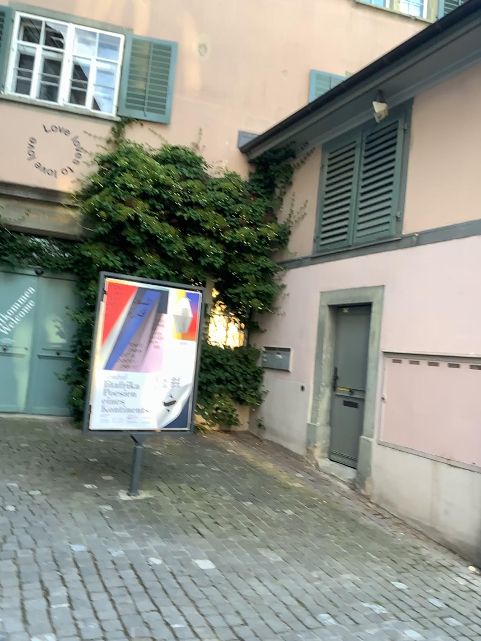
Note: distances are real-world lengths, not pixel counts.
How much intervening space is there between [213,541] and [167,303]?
2123mm

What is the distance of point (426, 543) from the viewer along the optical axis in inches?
182

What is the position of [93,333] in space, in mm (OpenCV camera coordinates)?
(-1274, 169, 4625)

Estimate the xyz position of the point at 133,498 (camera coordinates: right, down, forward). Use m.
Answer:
(-0.88, 1.53, 4.42)

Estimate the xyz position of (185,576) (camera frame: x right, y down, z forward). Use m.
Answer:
(-0.33, 1.61, 3.27)

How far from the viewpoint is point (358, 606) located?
3307 millimetres

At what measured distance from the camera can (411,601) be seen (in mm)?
3500

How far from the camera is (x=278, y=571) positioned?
3.59 meters

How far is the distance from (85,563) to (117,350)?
1897 mm

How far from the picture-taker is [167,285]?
499 centimetres

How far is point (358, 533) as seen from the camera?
455 centimetres

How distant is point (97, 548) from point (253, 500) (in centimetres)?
180

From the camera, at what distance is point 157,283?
4.98 m

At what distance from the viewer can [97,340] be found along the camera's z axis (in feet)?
15.1

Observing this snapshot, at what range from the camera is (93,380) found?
181 inches
